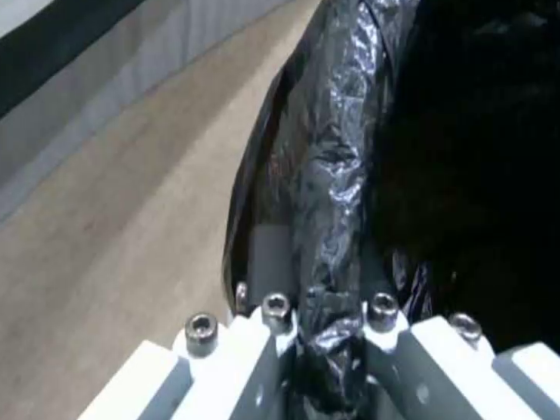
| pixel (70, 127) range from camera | 50 centimetres |
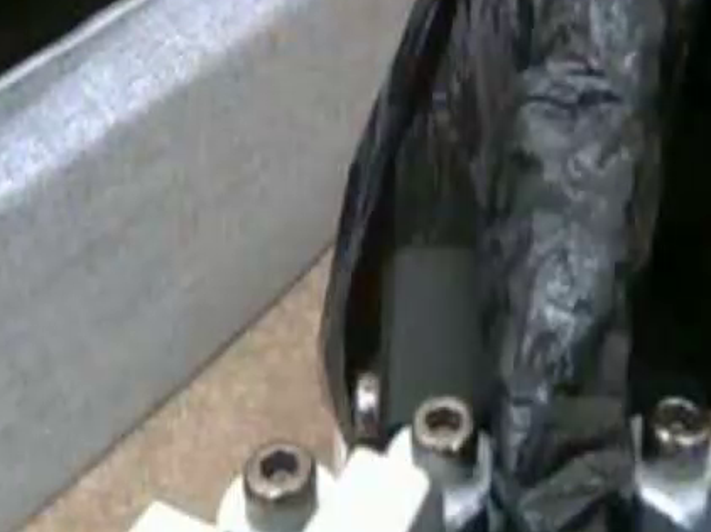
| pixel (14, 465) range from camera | 44 centimetres |
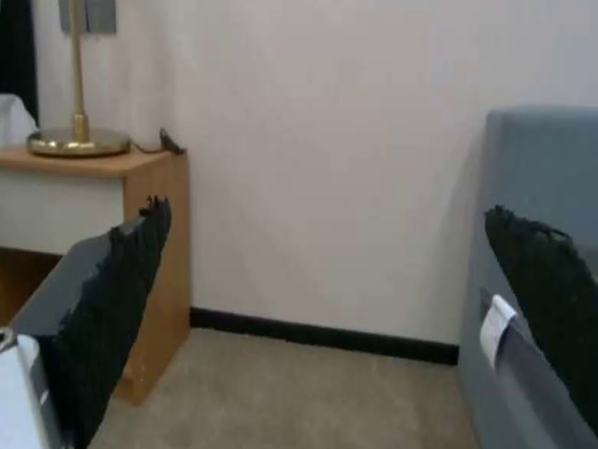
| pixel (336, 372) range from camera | 108 centimetres |
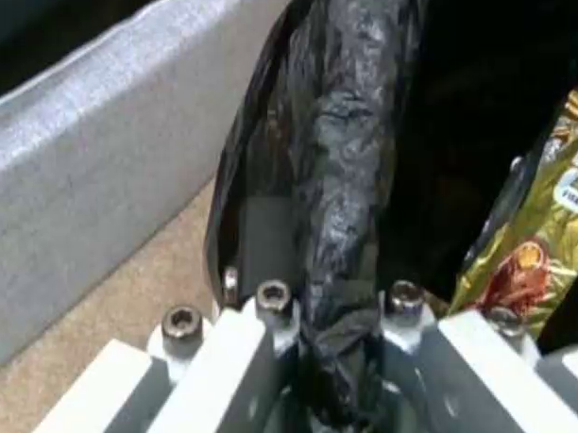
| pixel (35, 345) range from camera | 44 centimetres |
